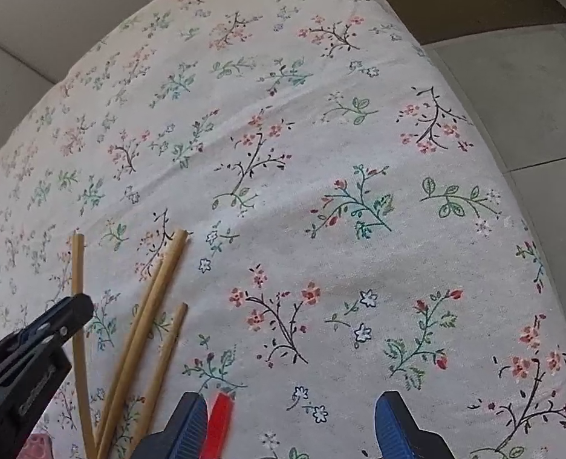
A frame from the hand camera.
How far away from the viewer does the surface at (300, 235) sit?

Looks like 21 cm.

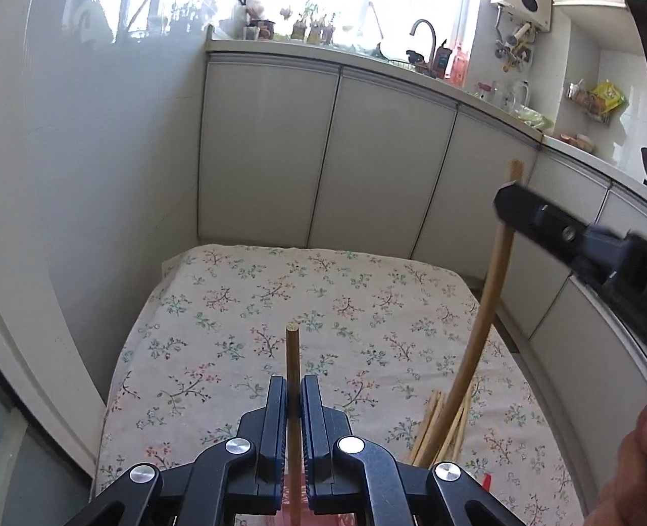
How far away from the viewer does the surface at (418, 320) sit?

Looks like 51 cm.

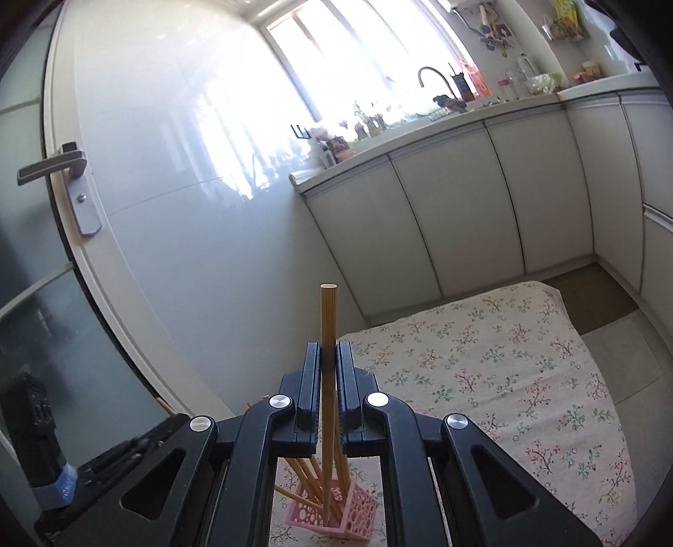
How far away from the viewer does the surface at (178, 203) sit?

Looks like 54 cm.

